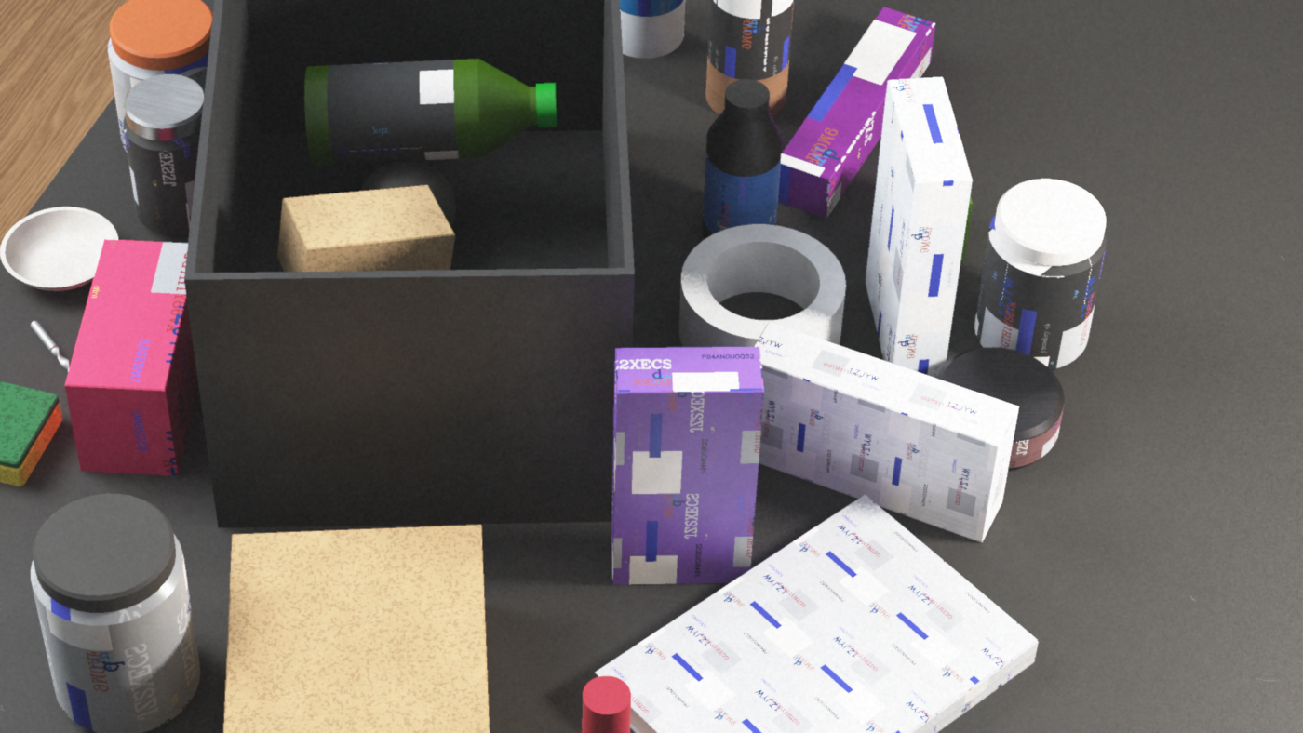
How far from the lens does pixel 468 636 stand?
1.60 meters

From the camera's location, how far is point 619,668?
1.66 meters

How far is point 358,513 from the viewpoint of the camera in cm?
174.8

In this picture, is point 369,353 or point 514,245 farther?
point 514,245

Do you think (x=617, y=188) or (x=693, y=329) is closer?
(x=617, y=188)

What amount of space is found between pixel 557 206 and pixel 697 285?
0.16m

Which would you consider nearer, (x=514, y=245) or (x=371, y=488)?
(x=371, y=488)

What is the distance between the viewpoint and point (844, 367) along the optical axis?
5.693 ft

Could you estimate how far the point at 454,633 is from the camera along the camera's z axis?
1600 mm

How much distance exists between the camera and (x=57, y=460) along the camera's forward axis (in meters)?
1.79

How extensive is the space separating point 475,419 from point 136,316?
24.3 cm

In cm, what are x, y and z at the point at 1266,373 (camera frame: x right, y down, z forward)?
(41.6, 0.5, 187.0)

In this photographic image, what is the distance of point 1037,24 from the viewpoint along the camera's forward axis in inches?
83.60

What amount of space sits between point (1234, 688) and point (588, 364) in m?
0.44

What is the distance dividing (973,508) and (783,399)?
0.14 m

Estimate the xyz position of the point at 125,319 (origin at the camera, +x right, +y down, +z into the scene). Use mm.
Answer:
(-336, -30, 1765)

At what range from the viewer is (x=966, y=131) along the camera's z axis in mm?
2035

